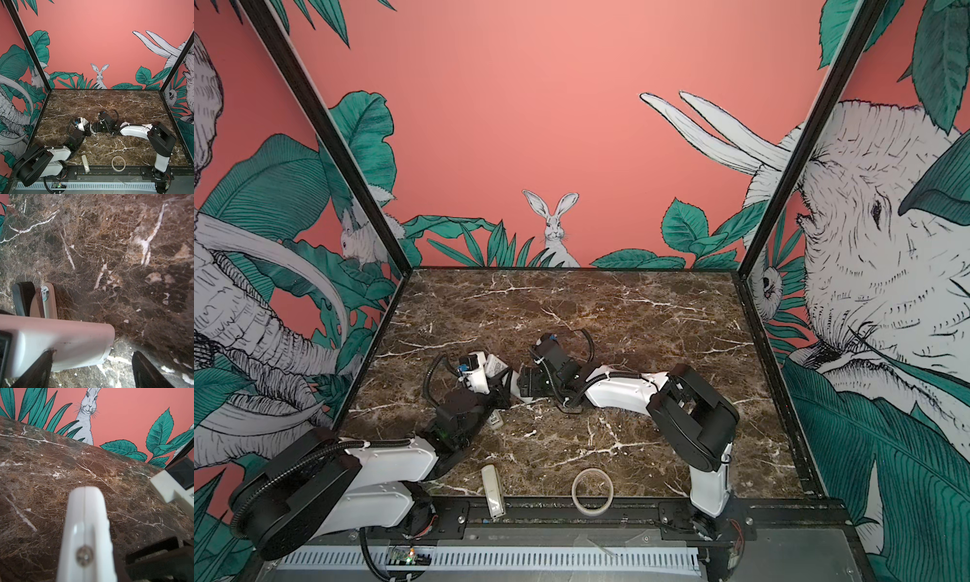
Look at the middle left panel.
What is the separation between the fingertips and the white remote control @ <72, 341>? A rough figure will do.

Right now, the white remote control @ <72, 341> is 20 mm from the gripper tips.

